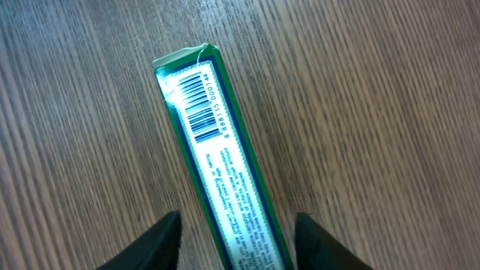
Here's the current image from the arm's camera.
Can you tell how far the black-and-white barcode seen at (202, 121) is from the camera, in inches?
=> 3.2
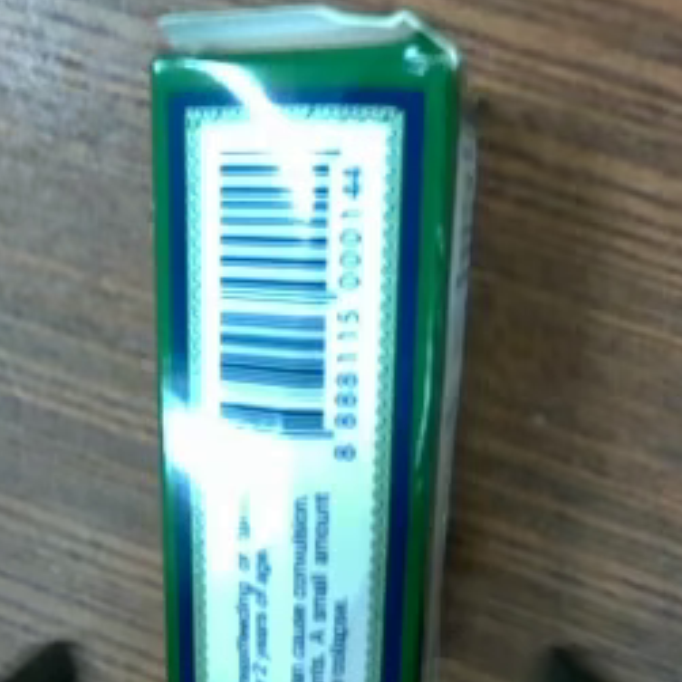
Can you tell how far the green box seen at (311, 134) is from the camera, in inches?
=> 2.7
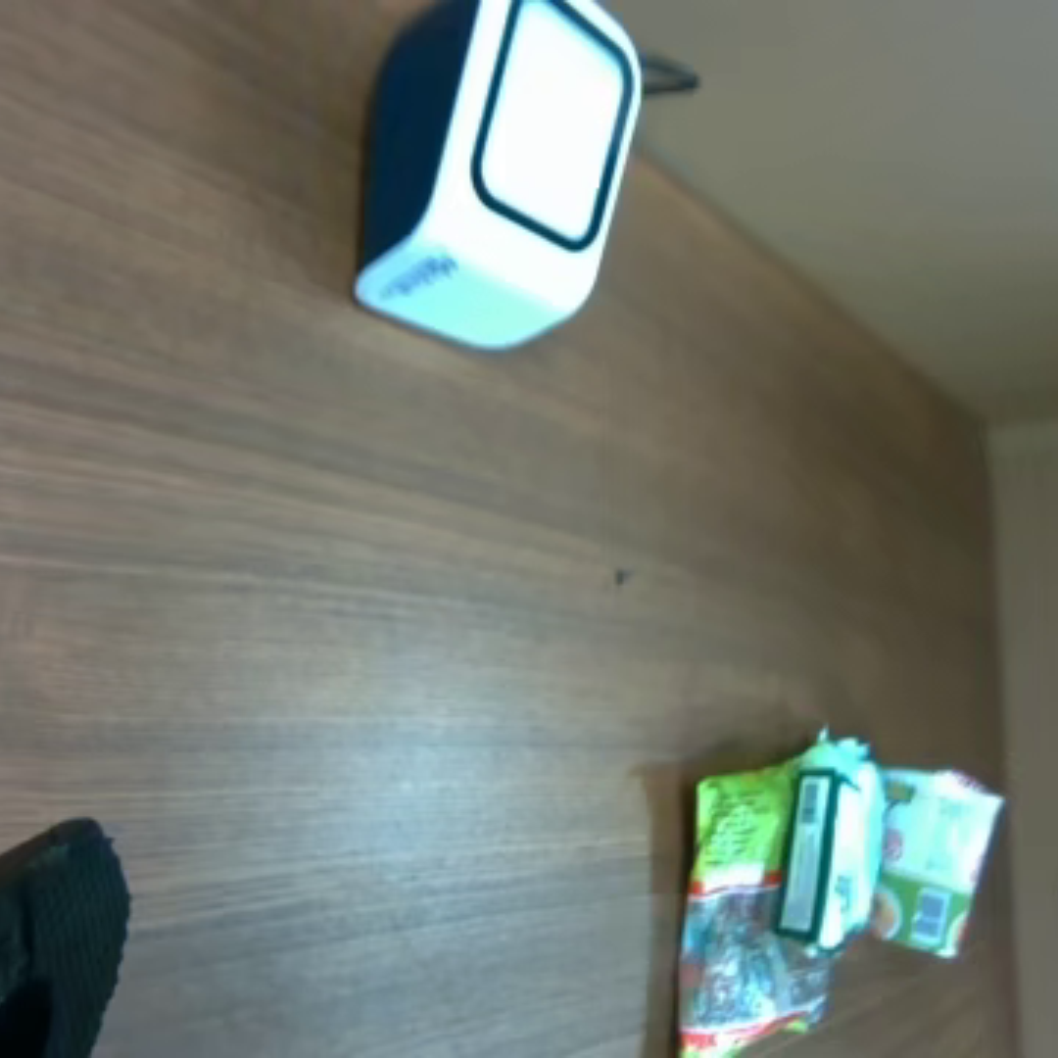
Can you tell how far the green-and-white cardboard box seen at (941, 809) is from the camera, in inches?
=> 24.3
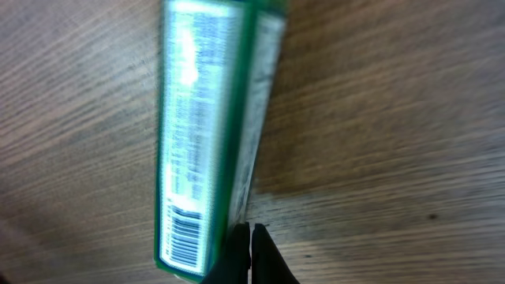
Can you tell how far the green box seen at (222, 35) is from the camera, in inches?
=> 2.9
